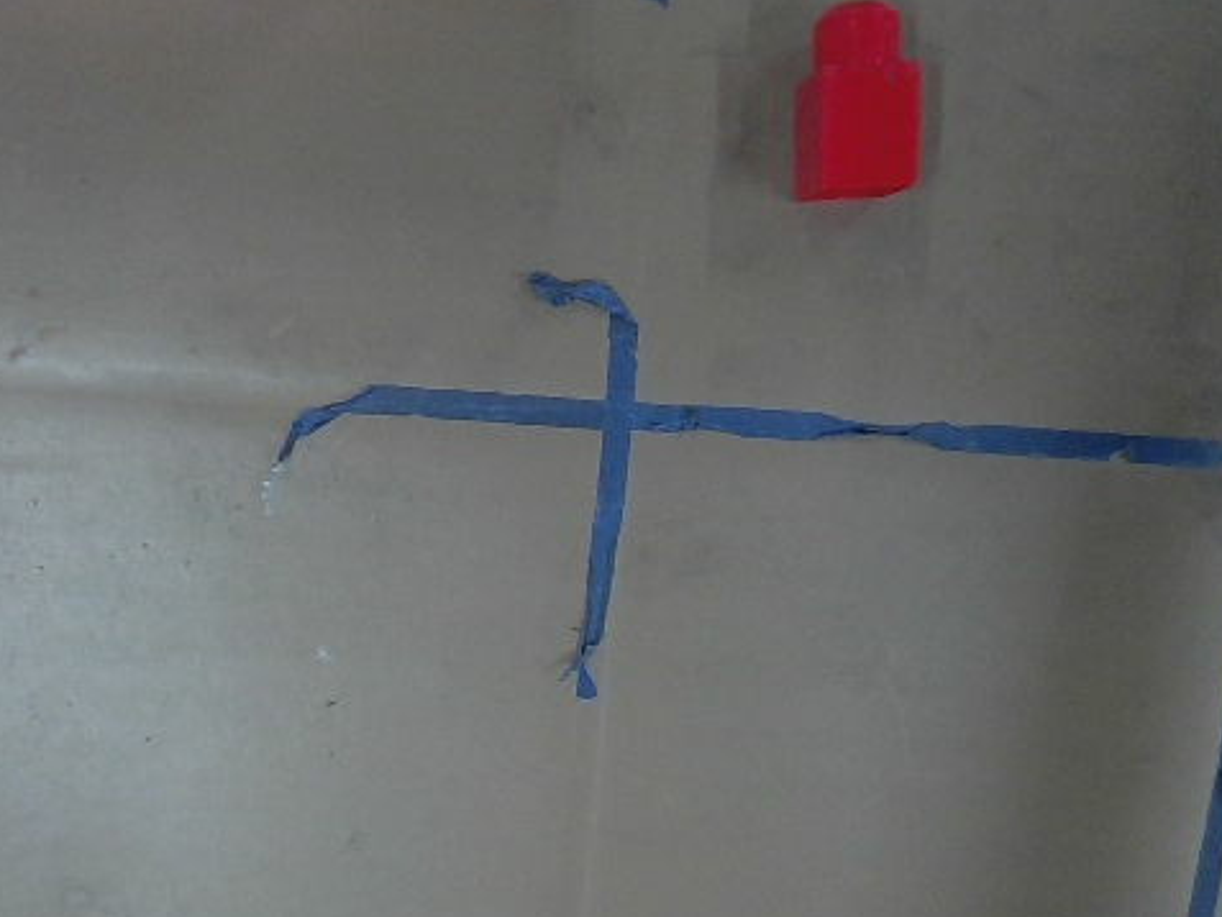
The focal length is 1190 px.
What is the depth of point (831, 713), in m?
0.438
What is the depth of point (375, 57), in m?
0.393
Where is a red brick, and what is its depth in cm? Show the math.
Position in the image: (854, 103)
Opposite edges: (795, 101), (923, 101)
Span in pixels = 923 - 795 = 128 px
Real span: about 3.9 cm
Depth = focal length * real span / span in pixels = 1190 * 3.9 / 128 = 36.3 cm
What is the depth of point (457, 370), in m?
0.413
